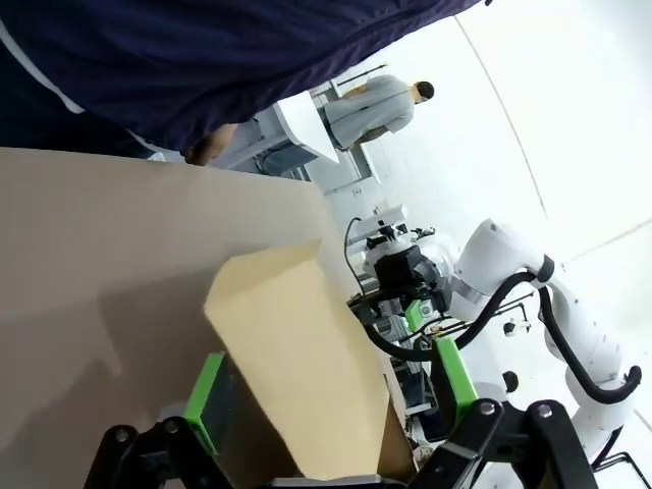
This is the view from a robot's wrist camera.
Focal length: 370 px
camera-to-flap lid at pixel [294, 357] distance (inches)	8.7
camera proximity the spot at pixel [542, 197] vs the spot at pixel [101, 359]	spot at pixel [101, 359]
direct distance the spot at pixel [420, 205]–the flap lid at pixel [294, 357] (inches)	151.9
the spot at pixel [404, 436] depth (from camera) (inches)	15.3
camera distance difference the spot at pixel [420, 205] vs the spot at pixel [137, 228] (inches)	144.2
the spot at pixel [294, 204] distance from viewpoint (inches)	24.3
lens-to-spot at pixel [275, 341] distance (inches)	8.2
